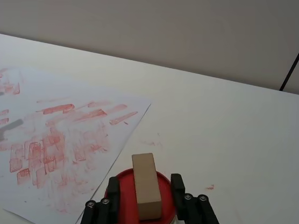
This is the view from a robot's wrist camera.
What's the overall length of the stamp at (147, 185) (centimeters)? 4.9 cm.
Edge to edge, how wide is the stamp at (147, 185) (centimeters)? 1.7 cm.
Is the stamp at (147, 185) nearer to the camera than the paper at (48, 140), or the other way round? The stamp.
